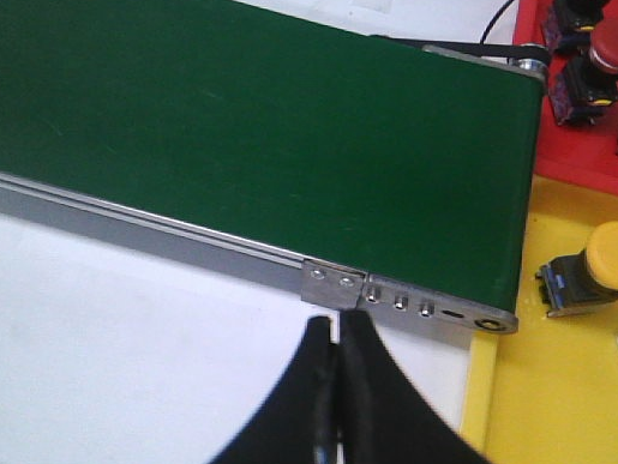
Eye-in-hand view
Relative to the camera, is point (412, 397) farther off than point (244, 35)?
no
What distance is there between point (81, 142) and point (55, 211)? Round it.
7 cm
Which one's further back, point (55, 211) or point (81, 142)?
point (55, 211)
Distance of point (10, 100) from the lens? Round it.
33 cm
depth of point (102, 18)
Round it.
35 cm
What depth does the camera see point (466, 359) at? Round it.
36 cm
